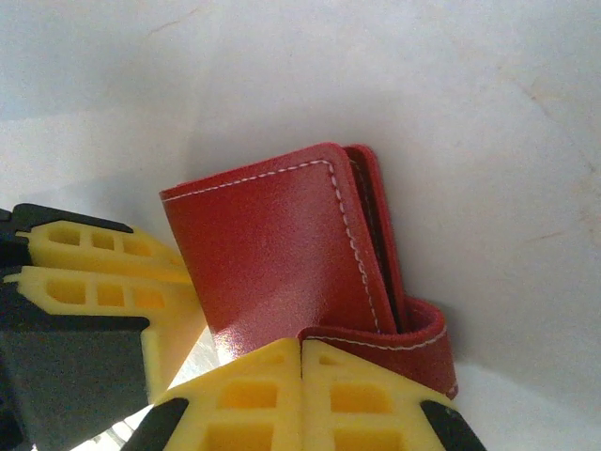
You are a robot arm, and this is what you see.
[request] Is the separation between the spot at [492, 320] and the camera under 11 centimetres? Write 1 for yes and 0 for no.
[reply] 1
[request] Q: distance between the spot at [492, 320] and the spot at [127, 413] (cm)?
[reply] 11.4 centimetres
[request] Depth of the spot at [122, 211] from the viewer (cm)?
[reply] 16.8 centimetres
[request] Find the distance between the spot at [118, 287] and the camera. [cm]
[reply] 11.5 centimetres
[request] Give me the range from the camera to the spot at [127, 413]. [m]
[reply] 0.119 metres
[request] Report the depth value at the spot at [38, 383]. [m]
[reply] 0.096 metres
